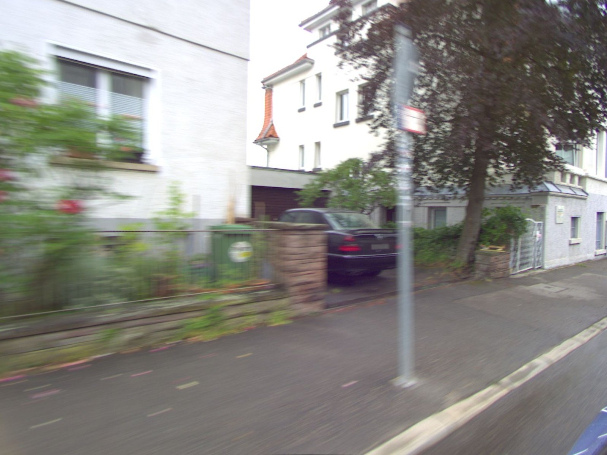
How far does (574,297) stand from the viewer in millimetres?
6942

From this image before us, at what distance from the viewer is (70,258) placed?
3.88 metres

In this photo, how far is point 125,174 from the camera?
21.0ft

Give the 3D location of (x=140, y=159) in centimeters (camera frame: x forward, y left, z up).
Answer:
(644, 276, 112)

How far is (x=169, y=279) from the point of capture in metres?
4.62

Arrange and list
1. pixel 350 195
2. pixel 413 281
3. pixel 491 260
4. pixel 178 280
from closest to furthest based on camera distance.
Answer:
pixel 178 280, pixel 413 281, pixel 491 260, pixel 350 195

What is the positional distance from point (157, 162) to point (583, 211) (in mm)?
13101

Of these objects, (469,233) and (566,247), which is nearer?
(469,233)

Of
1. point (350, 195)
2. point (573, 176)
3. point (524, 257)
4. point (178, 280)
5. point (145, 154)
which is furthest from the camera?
point (573, 176)

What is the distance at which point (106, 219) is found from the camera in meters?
6.20

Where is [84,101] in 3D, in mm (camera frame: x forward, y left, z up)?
(3191, 1837, 1017)

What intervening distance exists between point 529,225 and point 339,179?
19.9 ft

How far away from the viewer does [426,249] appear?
9548 mm

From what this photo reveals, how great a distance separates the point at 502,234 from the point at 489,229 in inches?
12.0

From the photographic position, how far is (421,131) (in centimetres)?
329

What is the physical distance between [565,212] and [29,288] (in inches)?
503

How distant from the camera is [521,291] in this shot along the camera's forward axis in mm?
7105

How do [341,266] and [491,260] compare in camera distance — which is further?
[491,260]

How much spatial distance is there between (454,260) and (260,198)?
579cm

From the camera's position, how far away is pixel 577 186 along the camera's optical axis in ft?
40.0

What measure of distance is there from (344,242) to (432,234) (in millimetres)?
4315

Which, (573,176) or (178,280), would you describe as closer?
(178,280)

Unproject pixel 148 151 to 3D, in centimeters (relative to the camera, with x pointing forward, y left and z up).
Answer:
(675, 275, 131)
